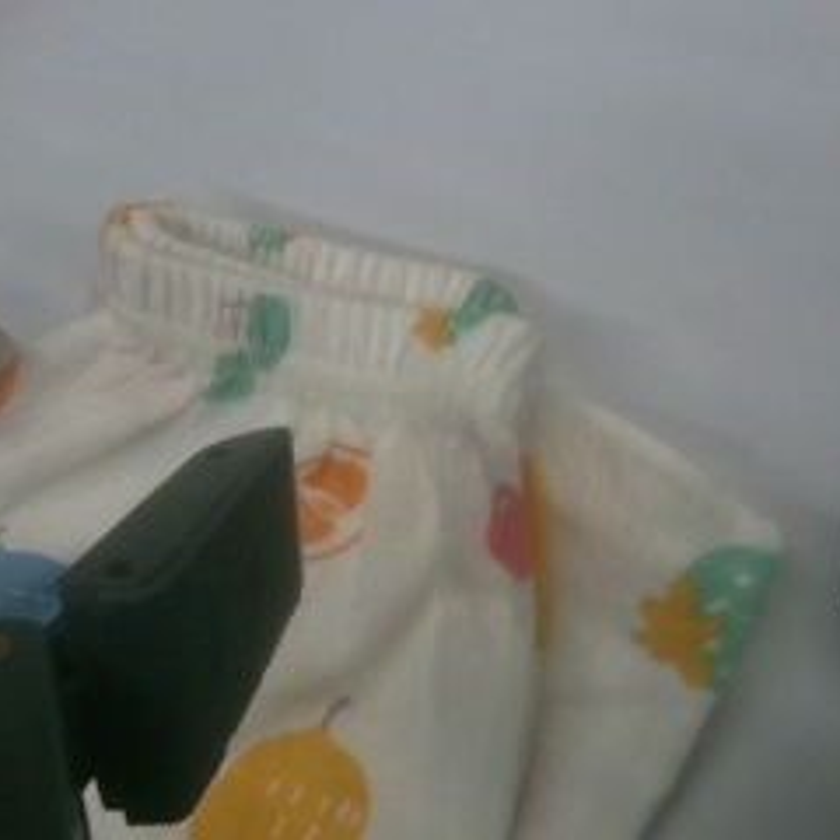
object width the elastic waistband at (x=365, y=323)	3.1cm
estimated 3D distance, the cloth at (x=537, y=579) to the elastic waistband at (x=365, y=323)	5.4cm
